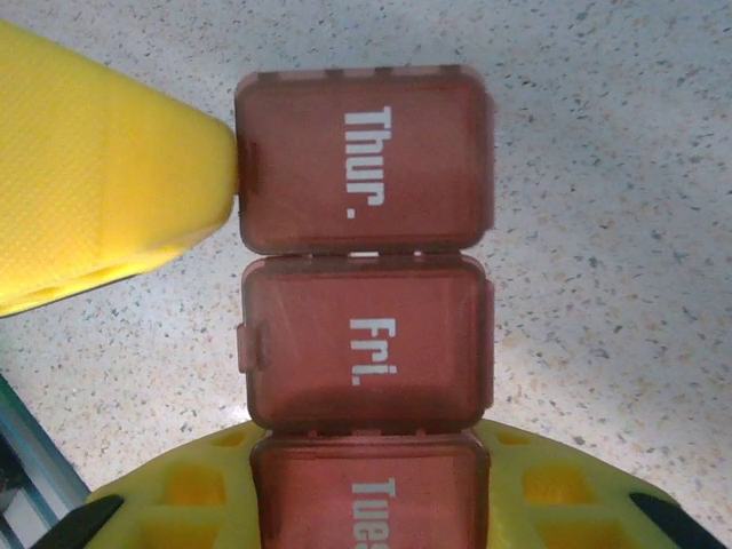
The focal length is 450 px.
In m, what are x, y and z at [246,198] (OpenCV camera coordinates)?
(-0.019, -0.013, 0.071)

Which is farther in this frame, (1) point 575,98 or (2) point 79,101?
(1) point 575,98

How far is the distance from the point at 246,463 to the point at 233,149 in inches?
1.98

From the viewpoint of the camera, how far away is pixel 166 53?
0.295 meters

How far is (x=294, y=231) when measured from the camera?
0.070 metres

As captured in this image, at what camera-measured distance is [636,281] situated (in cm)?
18.4

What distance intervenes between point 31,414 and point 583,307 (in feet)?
1.076

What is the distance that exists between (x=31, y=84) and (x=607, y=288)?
19.6cm

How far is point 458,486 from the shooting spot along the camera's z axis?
70 millimetres

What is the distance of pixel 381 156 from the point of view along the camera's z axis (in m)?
0.067

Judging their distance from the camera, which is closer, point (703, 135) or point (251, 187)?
point (251, 187)

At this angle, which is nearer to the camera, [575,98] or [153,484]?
[153,484]

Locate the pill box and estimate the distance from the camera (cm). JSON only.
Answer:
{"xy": [364, 343], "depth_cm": 6.9}

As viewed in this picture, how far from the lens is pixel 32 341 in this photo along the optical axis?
0.290 meters

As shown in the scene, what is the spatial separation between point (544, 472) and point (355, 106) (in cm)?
6.3

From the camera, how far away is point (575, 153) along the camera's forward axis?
200mm

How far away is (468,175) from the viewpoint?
67 mm

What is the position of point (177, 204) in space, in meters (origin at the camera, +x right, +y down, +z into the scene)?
(-0.028, -0.011, 0.066)
